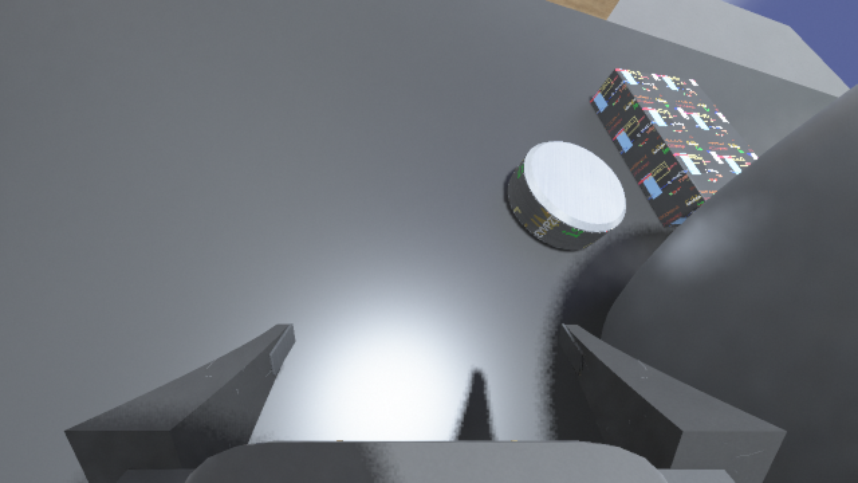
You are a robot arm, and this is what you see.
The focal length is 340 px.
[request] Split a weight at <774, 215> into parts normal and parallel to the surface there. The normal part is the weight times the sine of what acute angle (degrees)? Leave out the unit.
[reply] 4
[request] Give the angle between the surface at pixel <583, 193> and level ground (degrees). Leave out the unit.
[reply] 0
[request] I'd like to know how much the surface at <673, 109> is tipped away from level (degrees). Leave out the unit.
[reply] 0
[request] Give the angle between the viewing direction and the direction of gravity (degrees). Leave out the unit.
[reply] 33
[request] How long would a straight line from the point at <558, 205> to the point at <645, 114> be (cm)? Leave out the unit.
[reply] 16.9
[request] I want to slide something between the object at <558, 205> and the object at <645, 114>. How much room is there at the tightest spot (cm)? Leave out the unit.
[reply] 6.6
